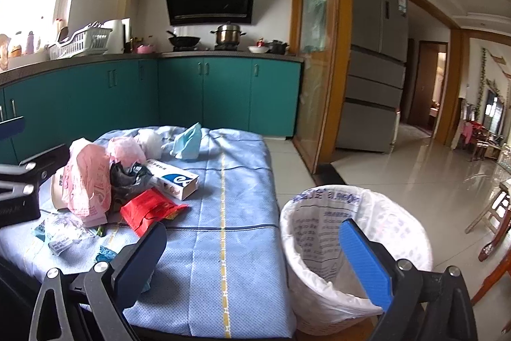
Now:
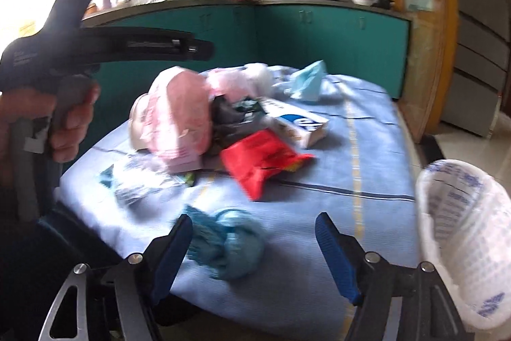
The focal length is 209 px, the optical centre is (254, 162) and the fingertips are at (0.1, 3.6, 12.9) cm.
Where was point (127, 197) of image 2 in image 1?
[57, 248]
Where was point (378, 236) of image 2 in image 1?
[240, 256]
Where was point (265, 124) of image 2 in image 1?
[152, 184]
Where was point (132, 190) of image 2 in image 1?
[60, 242]
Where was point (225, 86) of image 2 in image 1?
[120, 154]
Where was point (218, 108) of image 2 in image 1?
[116, 173]
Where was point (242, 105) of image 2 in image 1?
[133, 170]
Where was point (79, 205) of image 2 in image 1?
[20, 257]
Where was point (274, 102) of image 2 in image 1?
[159, 164]
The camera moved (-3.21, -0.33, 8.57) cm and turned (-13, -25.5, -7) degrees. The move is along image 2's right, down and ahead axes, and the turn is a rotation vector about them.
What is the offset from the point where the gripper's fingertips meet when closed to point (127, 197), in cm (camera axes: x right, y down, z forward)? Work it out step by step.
In image 1: (57, 248)
Lens distortion: too large to triangulate
Depth by eye ≈ 19.8 cm
Right of the camera ≈ -14.1 cm
Down from the camera ≈ 3.9 cm
Offset = (right, down, depth) - fingertips = (-14.1, 3.9, 19.8) - (0.1, 3.6, 12.9) = (-14.2, 0.3, 6.9) cm
Would closing now pinch that exact spot? no
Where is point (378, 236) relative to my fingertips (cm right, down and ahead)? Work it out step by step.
In image 1: (240, 256)
Lens distortion: too large to triangulate
Depth by eye ≈ 15.7 cm
Right of the camera ≈ 11.2 cm
Down from the camera ≈ 6.7 cm
Offset = (right, down, depth) - fingertips = (11.2, 6.7, 15.7) - (0.1, 3.6, 12.9) = (11.1, 3.1, 2.8) cm
Would closing now pinch that exact spot? no
